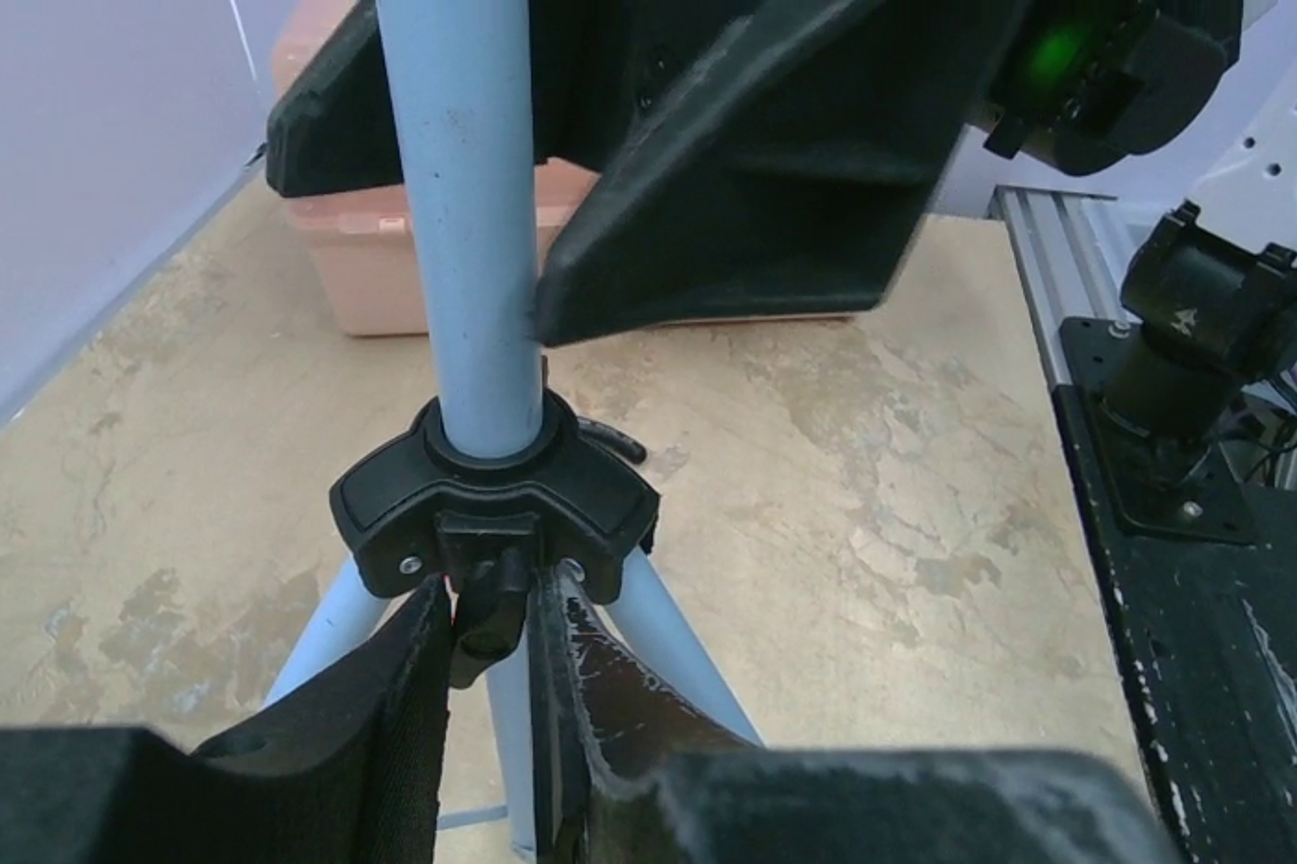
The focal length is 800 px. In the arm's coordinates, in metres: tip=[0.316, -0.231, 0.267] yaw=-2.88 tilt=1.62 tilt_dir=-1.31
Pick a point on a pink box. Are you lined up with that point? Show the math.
Pink box: pixel (354, 226)
Going straight down, the gripper lands at: (501, 586)
Gap right in the image ~ -0.119 m
Gap up in the image ~ 0.372 m
Image right, in the arm's axes = (cos(yaw), sin(yaw)) = (cos(-2.88), sin(-2.88)) = (-0.966, -0.259)
Image up, in the arm's axes = (-sin(yaw), cos(yaw)) = (0.259, -0.966)
Move = gap right * image right + gap up * image up = -0.119 * (-0.966, -0.259) + 0.372 * (0.259, -0.966) = (0.211, -0.329) m
New position = tip + move = (0.316, -0.231) + (0.211, -0.329) = (0.527, -0.560) m
Distance to move = sqrt(0.211**2 + (-0.329)**2) = 0.391 m
Lined up (within 0.02 m)? 0.391 >= 0.02, so no
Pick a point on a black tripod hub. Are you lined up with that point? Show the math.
Black tripod hub: pixel (446, 513)
Going straight down, the gripper lands at: (501, 586)
Gap right in the image ~ -0.009 m
Gap up in the image ~ 0.006 m
Image right, in the arm's axes = (cos(yaw), sin(yaw)) = (cos(-2.88), sin(-2.88)) = (-0.966, -0.259)
Image up, in the arm's axes = (-sin(yaw), cos(yaw)) = (0.259, -0.966)
Move = gap right * image right + gap up * image up = -0.009 * (-0.966, -0.259) + 0.006 * (0.259, -0.966) = (0.010, -0.003) m
New position = tip + move = (0.316, -0.231) + (0.010, -0.003) = (0.326, -0.234) m
Distance to move = sqrt(0.010**2 + (-0.003)**2) = 0.010 m
Lined up (within 0.02 m)? 0.010 < 0.02, so yes
